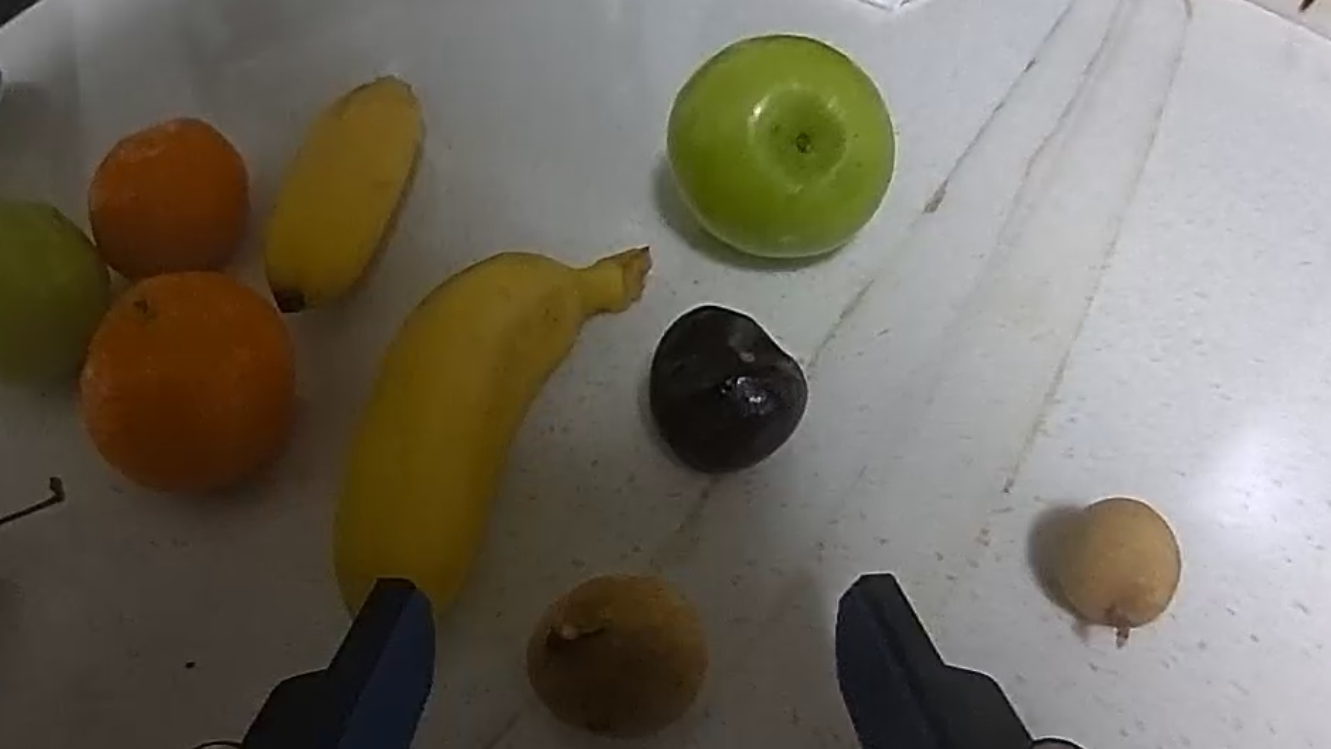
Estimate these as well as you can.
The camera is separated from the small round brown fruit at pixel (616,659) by 12 cm.
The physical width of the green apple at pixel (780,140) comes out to 5 cm.
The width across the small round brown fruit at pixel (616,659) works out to 3 cm.
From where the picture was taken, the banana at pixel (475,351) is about 16 cm away.
